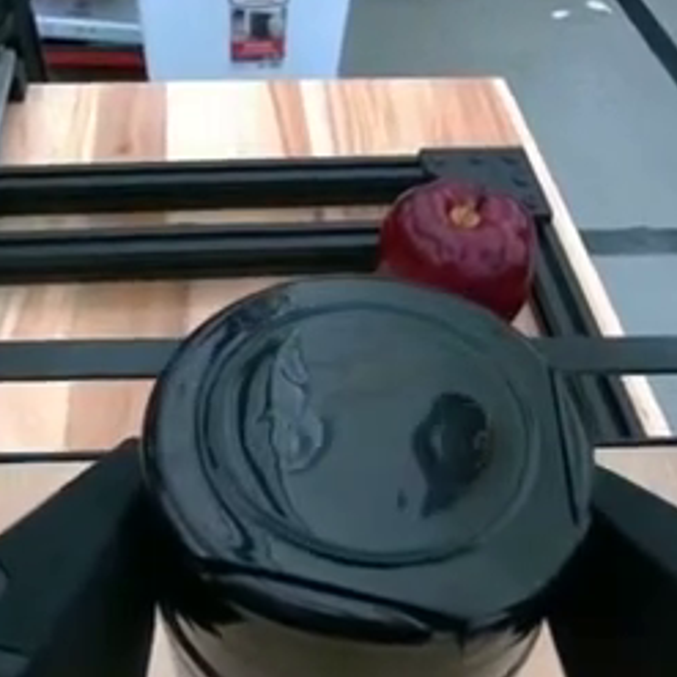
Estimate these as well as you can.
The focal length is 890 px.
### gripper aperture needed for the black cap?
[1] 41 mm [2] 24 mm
1

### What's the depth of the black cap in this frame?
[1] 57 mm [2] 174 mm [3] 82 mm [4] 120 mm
3

